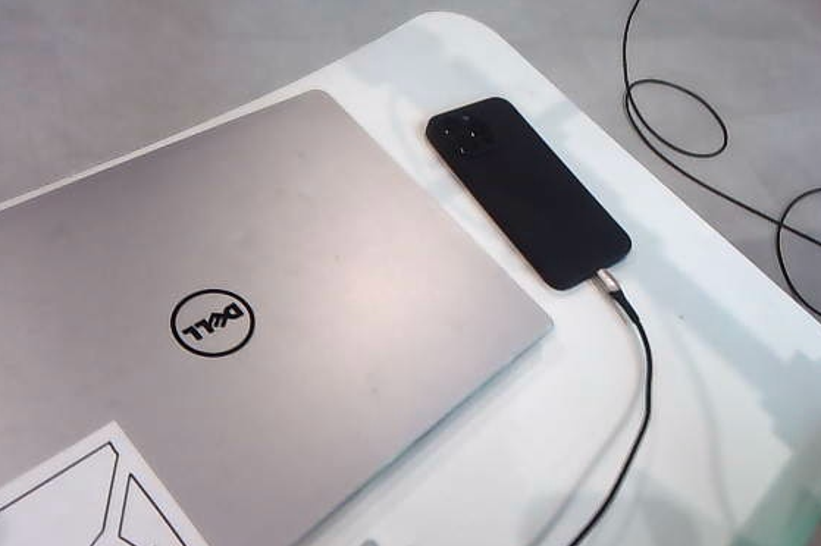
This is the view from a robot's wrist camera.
**Pushing the silver laptop away from the black phone: right or left, camera view?**
Left.

**If the image were flipped top-to-bottom, would the silver laptop lie to the left or right of the black phone?**
Left.

